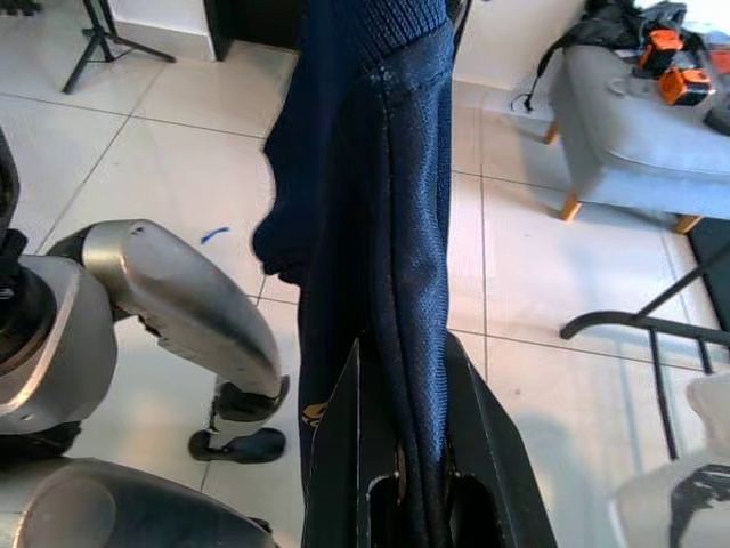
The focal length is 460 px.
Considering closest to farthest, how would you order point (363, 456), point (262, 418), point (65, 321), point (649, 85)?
point (363, 456)
point (65, 321)
point (262, 418)
point (649, 85)

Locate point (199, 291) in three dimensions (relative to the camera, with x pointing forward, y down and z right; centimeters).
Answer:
(41.5, 2.2, -14.7)

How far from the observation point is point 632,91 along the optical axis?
1134mm

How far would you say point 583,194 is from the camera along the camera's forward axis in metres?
1.203

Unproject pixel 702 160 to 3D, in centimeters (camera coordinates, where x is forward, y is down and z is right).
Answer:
(105.4, -24.4, 77.5)

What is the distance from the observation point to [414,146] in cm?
7.2

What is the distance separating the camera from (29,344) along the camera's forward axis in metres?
0.264

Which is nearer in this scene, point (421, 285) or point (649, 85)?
point (421, 285)

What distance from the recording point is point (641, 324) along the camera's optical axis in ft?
3.358

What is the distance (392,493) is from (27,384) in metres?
0.276

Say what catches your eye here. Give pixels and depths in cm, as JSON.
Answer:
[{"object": "navy fabric", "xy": [392, 284], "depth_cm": 7.3}]

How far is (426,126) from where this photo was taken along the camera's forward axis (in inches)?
2.87

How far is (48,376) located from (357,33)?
27.9cm

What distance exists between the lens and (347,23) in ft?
0.251

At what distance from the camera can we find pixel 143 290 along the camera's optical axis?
0.367 meters

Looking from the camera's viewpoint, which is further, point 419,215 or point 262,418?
point 262,418

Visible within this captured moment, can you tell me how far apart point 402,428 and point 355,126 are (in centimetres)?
4.9

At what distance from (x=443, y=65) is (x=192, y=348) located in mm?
427
